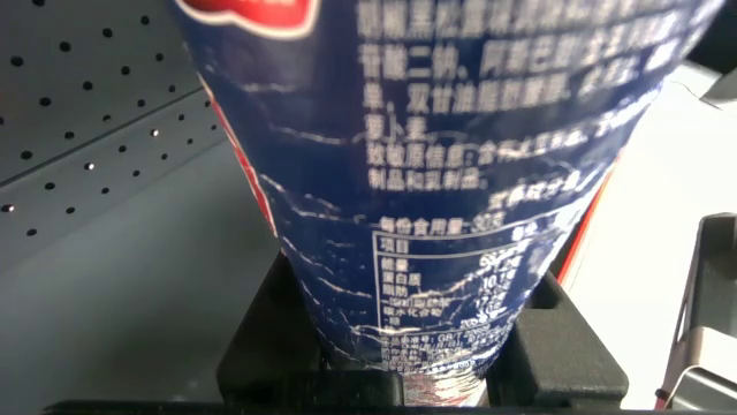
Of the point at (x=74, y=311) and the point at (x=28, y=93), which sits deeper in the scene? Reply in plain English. Of the point at (x=74, y=311) and the point at (x=28, y=93), the camera is farther from the point at (x=74, y=311).
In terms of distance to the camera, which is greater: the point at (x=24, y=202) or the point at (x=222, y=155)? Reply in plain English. Comparing the point at (x=24, y=202) with the point at (x=222, y=155), the object at greater depth is the point at (x=222, y=155).
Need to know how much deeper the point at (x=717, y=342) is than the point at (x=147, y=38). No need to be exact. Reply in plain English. Seen from the camera, the point at (x=717, y=342) lies further off than the point at (x=147, y=38) by about 0.10 m.
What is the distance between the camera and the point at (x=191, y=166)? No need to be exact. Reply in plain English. The estimated depth of the point at (x=191, y=166) from the camera is 0.33 m.
